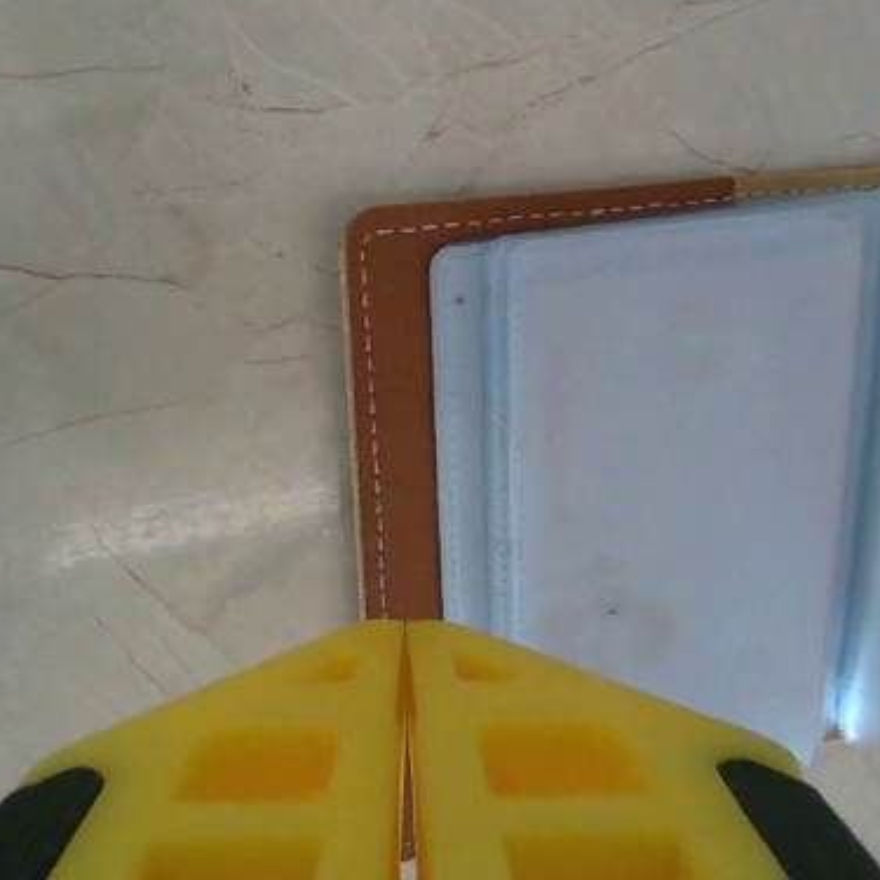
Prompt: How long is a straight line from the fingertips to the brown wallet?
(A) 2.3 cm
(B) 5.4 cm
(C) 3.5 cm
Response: (B) 5.4 cm

